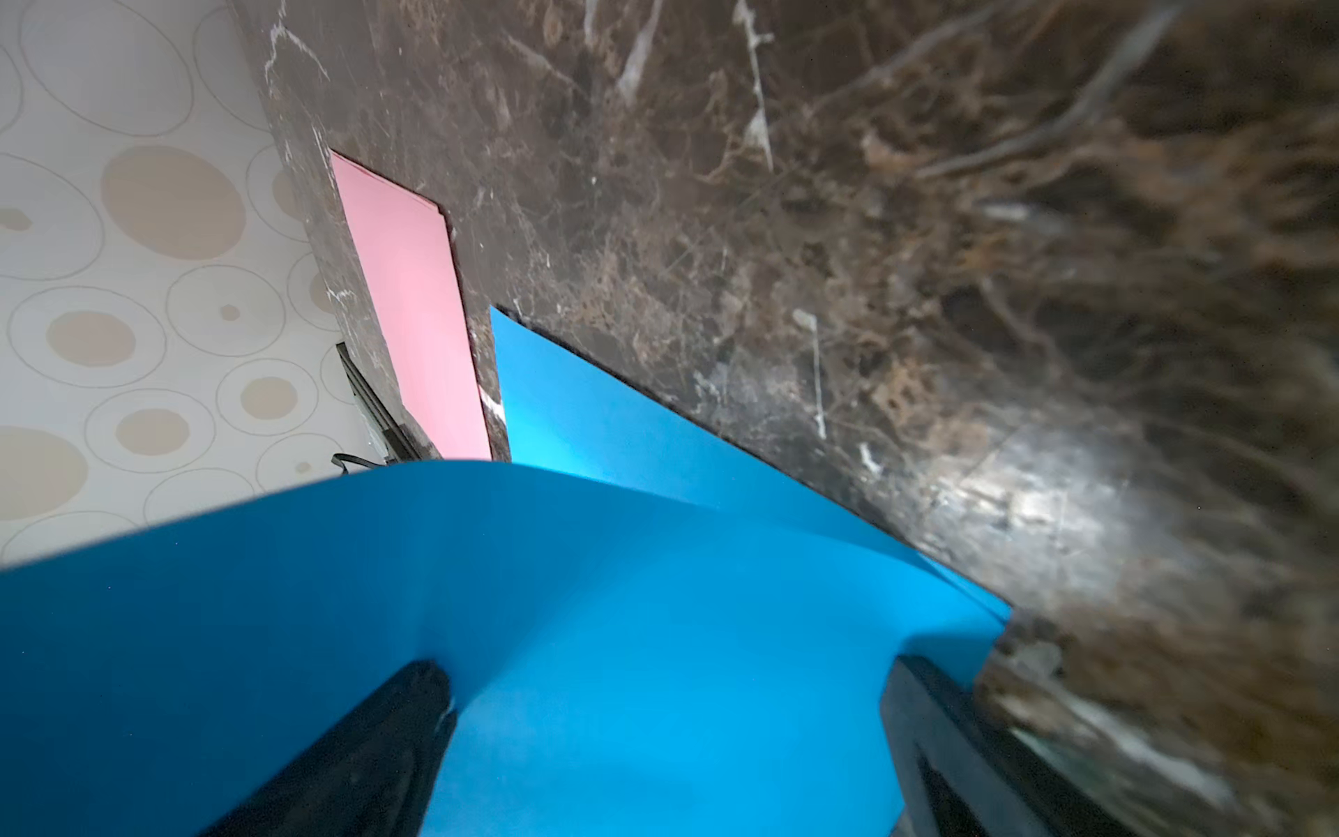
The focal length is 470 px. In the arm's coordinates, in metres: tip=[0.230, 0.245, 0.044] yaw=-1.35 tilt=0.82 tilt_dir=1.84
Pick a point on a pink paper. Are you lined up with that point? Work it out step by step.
Pink paper: pixel (397, 224)
Where the gripper would land if lowered straight down: (777, 582)
Offset right in the image ≈ -0.249 m
Offset up in the image ≈ 0.054 m
Image right, in the arm's axes = (cos(yaw), sin(yaw)) = (cos(-1.35), sin(-1.35)) = (0.219, -0.976)
Image up, in the arm's axes = (-sin(yaw), cos(yaw)) = (0.976, 0.219)
Move = offset right × image right + offset up × image up = -0.249 × (0.219, -0.976) + 0.054 × (0.976, 0.219) = (-0.002, 0.255) m
Target = tip + move = (0.230, 0.245) + (-0.002, 0.255) = (0.228, 0.500) m
Distance to move = √((-0.002)² + 0.255²) = 0.255 m
Lined up (within 0.02 m)? 0.255 ≥ 0.02, so no
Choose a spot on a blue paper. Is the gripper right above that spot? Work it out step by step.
Blue paper: pixel (588, 428)
Where the gripper would land if lowered straight down: (777, 582)
Offset right in the image ≈ -0.080 m
Offset up in the image ≈ 0.008 m
Image right, in the arm's axes = (cos(yaw), sin(yaw)) = (cos(-1.35), sin(-1.35)) = (0.219, -0.976)
Image up, in the arm's axes = (-sin(yaw), cos(yaw)) = (0.976, 0.219)
Move = offset right × image right + offset up × image up = -0.080 × (0.219, -0.976) + 0.008 × (0.976, 0.219) = (-0.010, 0.080) m
Target = tip + move = (0.230, 0.245) + (-0.010, 0.080) = (0.220, 0.325) m
Distance to move = √((-0.010)² + 0.080²) = 0.081 m
Lined up (within 0.02 m)? 0.081 ≥ 0.02, so no
